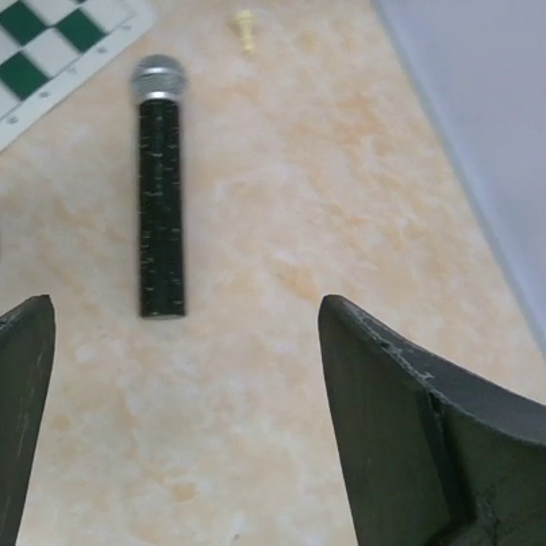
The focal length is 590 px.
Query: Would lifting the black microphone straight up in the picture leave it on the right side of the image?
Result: no
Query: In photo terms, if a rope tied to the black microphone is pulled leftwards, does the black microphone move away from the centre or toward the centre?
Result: away from the centre
